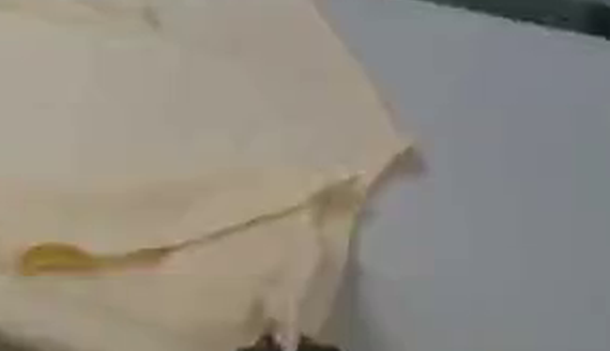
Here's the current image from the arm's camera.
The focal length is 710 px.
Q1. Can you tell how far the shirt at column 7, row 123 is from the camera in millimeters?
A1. The shirt at column 7, row 123 sits about 375 mm away.

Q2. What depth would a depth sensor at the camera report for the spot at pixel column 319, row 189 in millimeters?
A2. 363 mm or so.

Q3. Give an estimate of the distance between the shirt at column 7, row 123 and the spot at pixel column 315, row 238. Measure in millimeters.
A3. approx 182 mm

